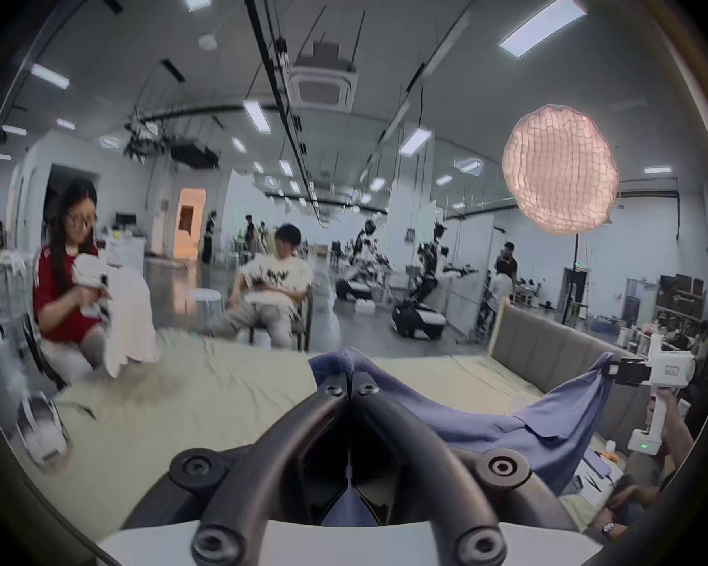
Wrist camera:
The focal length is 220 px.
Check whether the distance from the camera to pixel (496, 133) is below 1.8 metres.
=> No
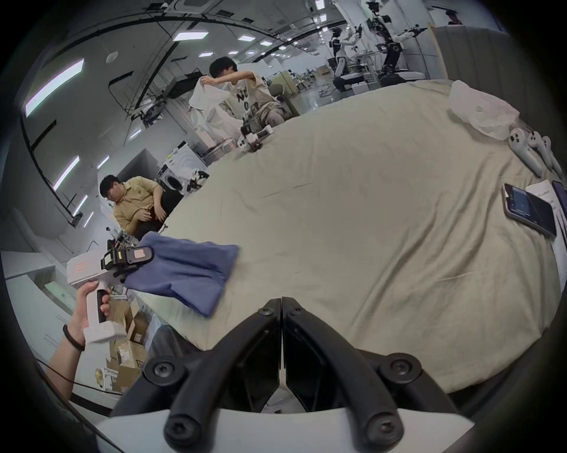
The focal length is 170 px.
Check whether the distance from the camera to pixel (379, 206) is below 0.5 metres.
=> Yes
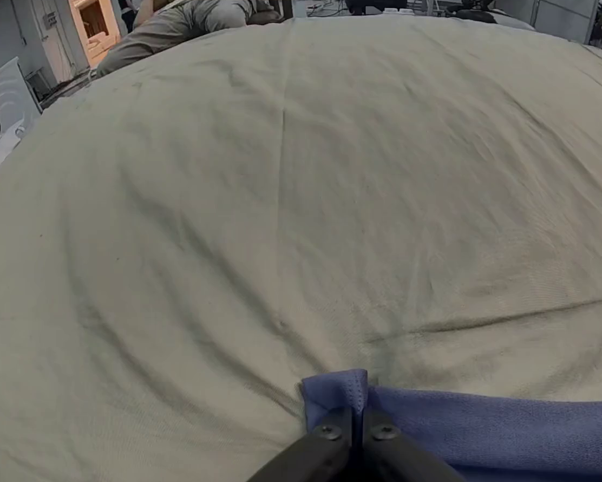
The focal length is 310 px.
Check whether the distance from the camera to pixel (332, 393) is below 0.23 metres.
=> Yes
